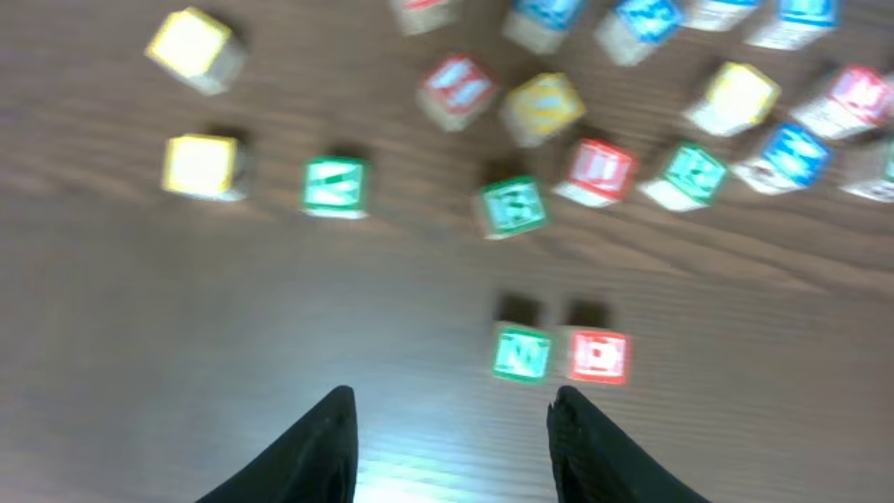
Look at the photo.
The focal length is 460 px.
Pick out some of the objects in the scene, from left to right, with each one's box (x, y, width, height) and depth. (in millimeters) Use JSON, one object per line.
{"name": "green letter cube", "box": [303, 156, 66, 63], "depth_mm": 259}
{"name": "red letter cube", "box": [418, 54, 79, 77], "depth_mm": 267}
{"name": "green letter cube", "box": [476, 176, 72, 63], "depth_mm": 268}
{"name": "green letter cube", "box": [493, 323, 59, 60], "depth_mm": 263}
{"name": "red letter cube", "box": [555, 140, 81, 67], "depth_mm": 270}
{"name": "red letter cube", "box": [569, 328, 61, 56], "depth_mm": 266}
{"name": "green letter cube", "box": [640, 143, 86, 69], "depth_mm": 276}

